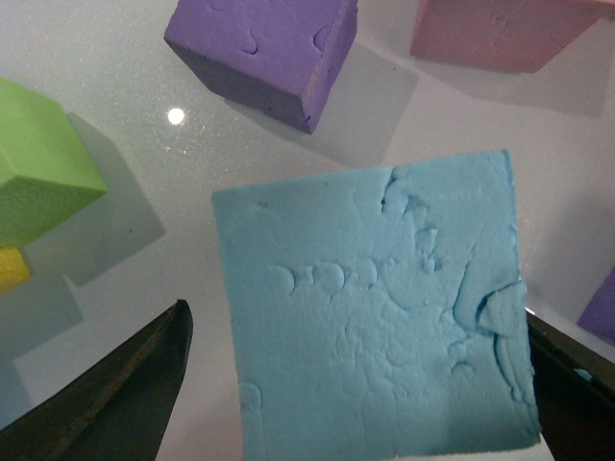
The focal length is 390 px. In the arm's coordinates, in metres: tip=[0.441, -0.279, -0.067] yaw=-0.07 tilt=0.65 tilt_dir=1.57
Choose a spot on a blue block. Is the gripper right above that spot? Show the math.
Blue block: at (384, 316)
Where the gripper would land: (340, 316)
Gap right in the picture ≈ 0.007 m
Gap up in the picture ≈ 0.002 m
Picture right, in the arm's axes = (cos(yaw), sin(yaw)) = (cos(-0.07), sin(-0.07)) = (0.998, -0.070)
Picture up, in the arm's axes = (-sin(yaw), cos(yaw)) = (0.070, 0.998)
Move = gap right × picture right + gap up × picture up = 0.007 × (0.998, -0.070) + 0.002 × (0.070, 0.998) = (0.007, 0.002) m
Goal = tip + move = (0.441, -0.279) + (0.007, 0.002) = (0.448, -0.277) m
Length of the move = √(0.007² + 0.002²) = 0.007 m
Lined up (within 0.02 m)? 0.007 < 0.02, so yes
